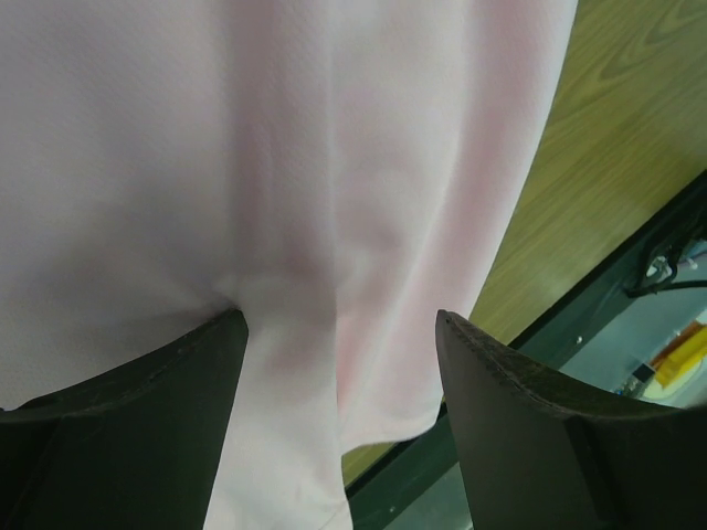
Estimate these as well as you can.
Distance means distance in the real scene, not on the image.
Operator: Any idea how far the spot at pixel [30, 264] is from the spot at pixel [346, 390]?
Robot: About 5.4in.
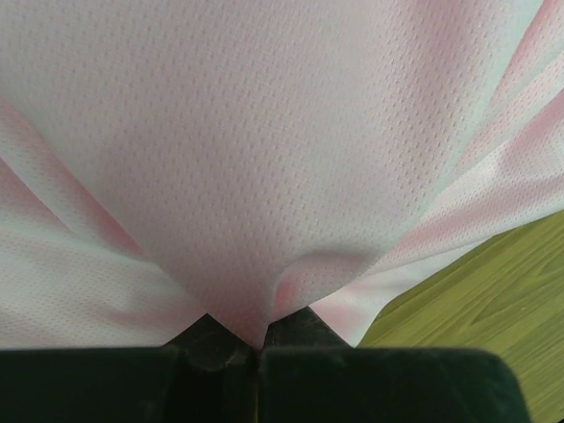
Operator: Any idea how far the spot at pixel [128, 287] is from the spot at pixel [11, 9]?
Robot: About 3.4in.
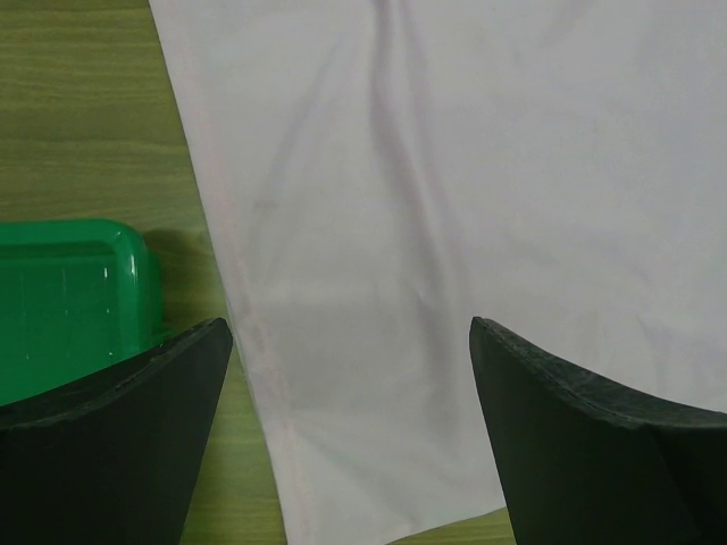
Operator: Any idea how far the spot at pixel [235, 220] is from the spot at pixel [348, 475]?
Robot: About 7.0in.
